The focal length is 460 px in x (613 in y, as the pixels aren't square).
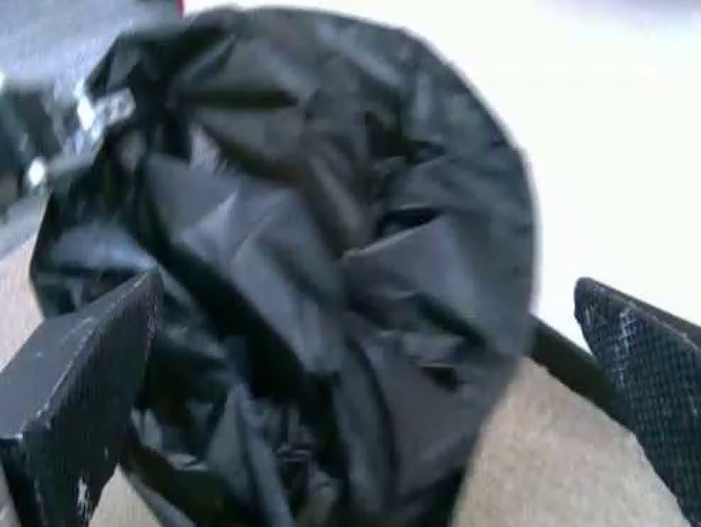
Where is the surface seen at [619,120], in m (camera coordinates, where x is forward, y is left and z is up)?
(0.499, -0.276, 0.111)

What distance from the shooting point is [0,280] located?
0.57 m

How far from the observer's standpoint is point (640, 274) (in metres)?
0.55

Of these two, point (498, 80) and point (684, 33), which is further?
point (498, 80)

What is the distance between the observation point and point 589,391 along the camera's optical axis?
2.130 ft

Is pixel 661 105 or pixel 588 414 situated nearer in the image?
pixel 661 105

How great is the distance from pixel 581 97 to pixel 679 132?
9.1 cm

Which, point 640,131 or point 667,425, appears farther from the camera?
point 640,131

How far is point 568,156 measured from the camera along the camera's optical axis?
541 millimetres

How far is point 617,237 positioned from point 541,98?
0.15 metres

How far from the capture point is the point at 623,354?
104 mm

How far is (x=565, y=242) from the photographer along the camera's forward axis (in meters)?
0.58

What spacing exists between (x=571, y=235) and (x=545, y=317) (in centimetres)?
10.3

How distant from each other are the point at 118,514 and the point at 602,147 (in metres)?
0.59

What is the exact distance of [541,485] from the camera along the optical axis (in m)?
0.57

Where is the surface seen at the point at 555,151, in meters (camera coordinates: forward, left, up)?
(0.547, -0.232, 0.096)

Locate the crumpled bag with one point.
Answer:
(288, 256)

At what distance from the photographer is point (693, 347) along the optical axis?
0.09m
